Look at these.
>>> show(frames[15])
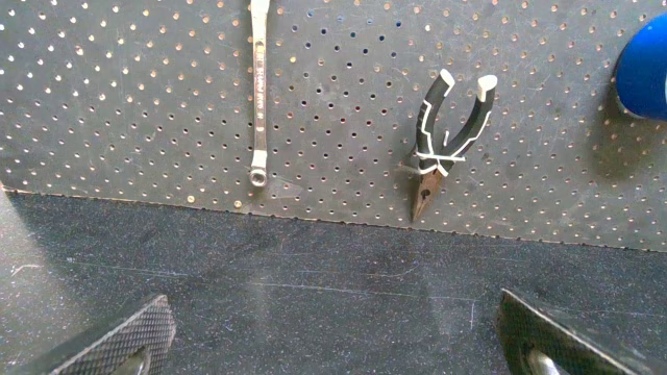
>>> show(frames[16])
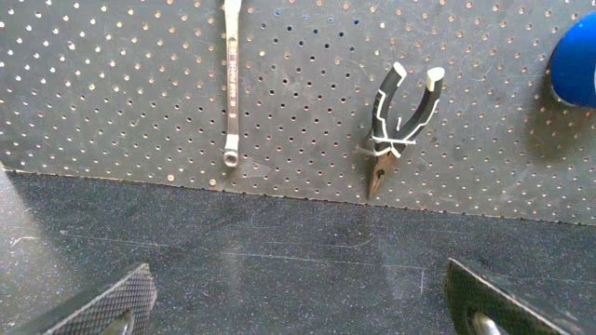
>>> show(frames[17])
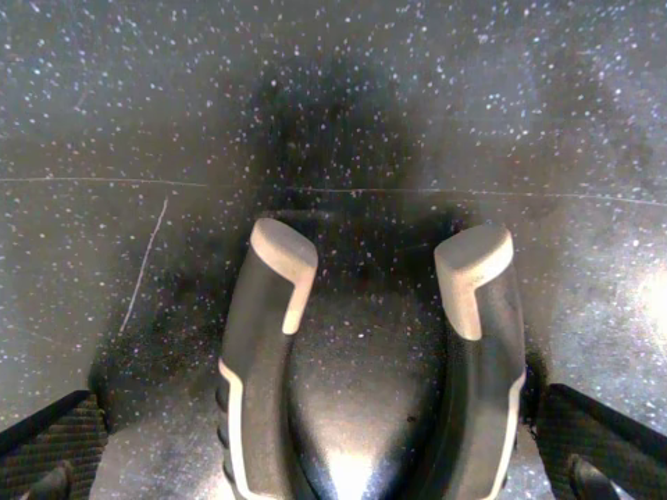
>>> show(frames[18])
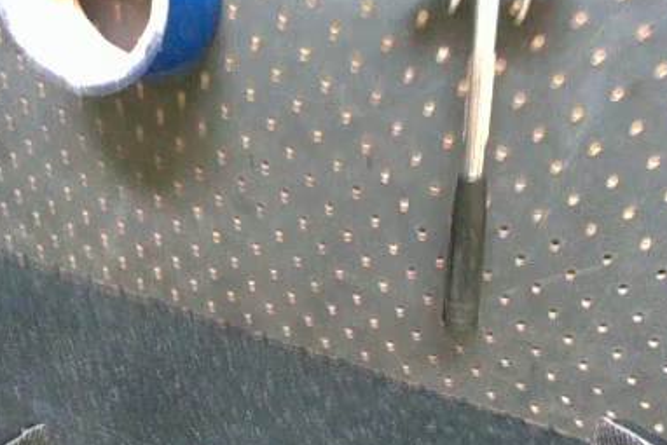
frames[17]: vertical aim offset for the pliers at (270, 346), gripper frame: up by 2.7 cm
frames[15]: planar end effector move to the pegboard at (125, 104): left by 21.1 cm and up by 0.2 cm
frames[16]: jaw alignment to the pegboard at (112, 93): left by 21.1 cm and up by 0.2 cm
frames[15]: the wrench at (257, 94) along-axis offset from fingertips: 23.8 cm
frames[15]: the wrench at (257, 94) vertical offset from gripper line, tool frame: up by 1.4 cm
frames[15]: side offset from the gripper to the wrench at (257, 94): left by 7.8 cm
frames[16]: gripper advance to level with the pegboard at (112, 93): 24.3 cm
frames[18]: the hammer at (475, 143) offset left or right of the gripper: right by 6.6 cm
